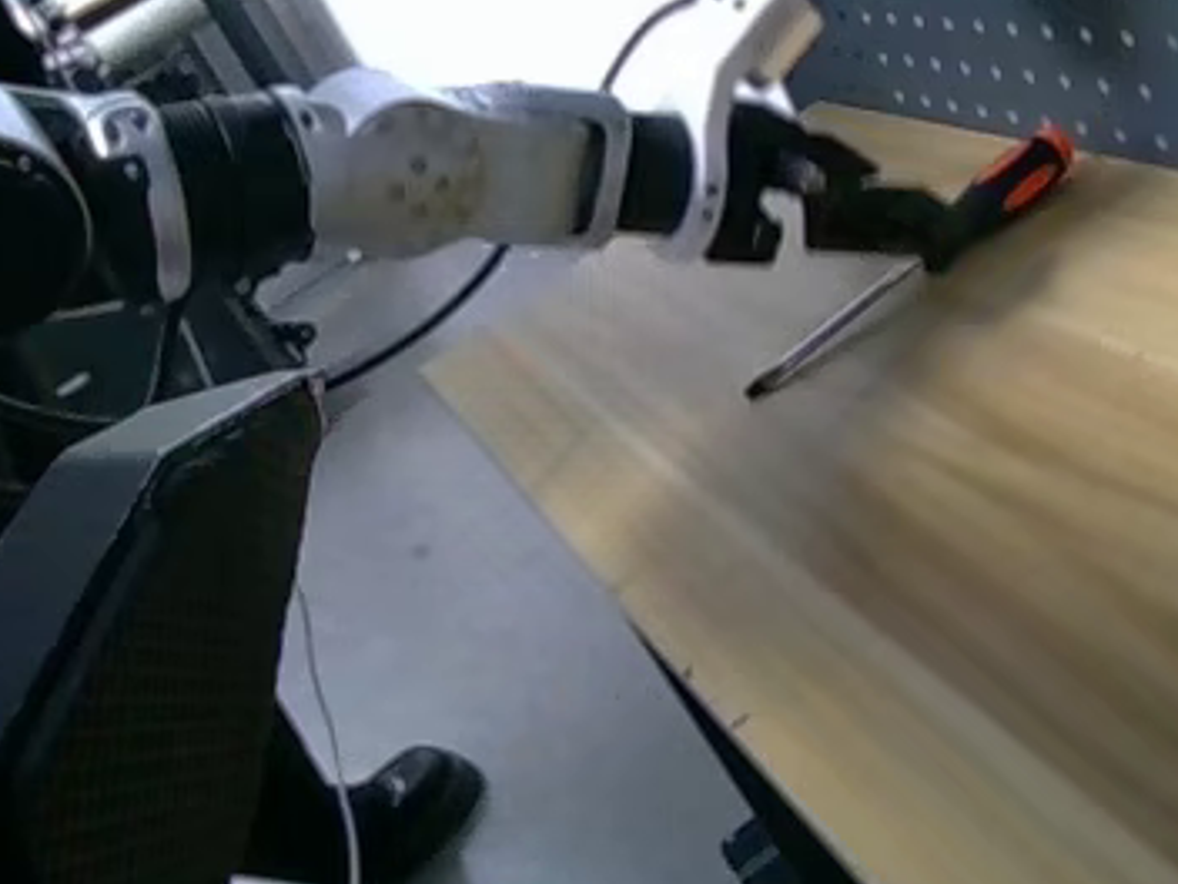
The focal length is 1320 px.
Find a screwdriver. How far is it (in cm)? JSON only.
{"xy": [1032, 165], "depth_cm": 57.7}
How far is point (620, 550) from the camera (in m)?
0.517
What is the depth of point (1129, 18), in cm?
51.7
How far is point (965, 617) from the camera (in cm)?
40.0
